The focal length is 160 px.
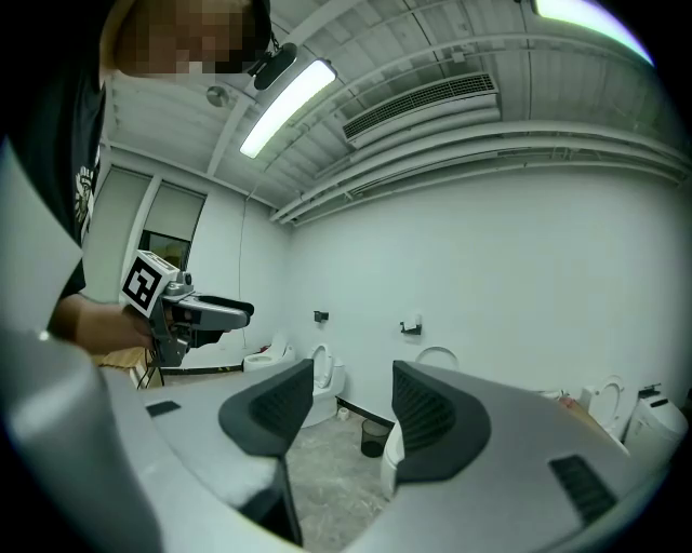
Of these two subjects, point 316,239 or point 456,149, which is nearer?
point 456,149

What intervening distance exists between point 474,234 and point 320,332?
6.802 feet

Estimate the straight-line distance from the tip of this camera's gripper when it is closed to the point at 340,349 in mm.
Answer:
1949

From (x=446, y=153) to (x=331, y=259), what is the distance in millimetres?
1794

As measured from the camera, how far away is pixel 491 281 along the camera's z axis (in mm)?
1069

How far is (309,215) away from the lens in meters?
2.71

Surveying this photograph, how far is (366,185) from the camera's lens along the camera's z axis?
1.84 metres

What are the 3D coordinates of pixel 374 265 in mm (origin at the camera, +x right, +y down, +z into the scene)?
(294, -163, 1792)

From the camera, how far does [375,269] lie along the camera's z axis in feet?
5.81

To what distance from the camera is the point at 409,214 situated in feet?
5.34

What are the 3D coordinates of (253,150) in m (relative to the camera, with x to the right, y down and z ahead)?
(-0.986, -1.348, 1.290)

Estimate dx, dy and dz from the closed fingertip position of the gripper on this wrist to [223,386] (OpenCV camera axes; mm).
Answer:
(-47, -7, -54)

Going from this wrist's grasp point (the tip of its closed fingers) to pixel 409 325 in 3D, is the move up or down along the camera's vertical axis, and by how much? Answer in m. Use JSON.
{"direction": "down", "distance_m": 0.350}

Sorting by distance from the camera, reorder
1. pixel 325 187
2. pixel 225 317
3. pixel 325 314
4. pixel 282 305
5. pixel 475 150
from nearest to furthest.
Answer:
pixel 225 317, pixel 475 150, pixel 325 187, pixel 325 314, pixel 282 305

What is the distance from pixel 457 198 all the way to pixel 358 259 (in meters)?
1.27

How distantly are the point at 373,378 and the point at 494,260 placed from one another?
159.4 centimetres

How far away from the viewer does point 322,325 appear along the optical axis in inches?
83.59

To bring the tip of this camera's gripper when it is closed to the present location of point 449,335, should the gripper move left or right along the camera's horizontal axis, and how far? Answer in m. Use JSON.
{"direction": "right", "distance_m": 0.860}

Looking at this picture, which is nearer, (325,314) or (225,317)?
(225,317)

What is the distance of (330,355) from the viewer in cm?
155.6

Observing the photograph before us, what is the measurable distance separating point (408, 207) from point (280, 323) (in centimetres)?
270.6

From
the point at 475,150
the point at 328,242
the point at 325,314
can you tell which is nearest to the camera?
the point at 475,150

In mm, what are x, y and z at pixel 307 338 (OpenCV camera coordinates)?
(-595, 862, 2270)

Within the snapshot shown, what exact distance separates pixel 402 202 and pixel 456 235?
72.4 cm

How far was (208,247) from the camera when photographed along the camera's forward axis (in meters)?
1.94

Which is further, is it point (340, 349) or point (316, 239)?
point (316, 239)

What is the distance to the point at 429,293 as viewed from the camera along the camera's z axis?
1380mm
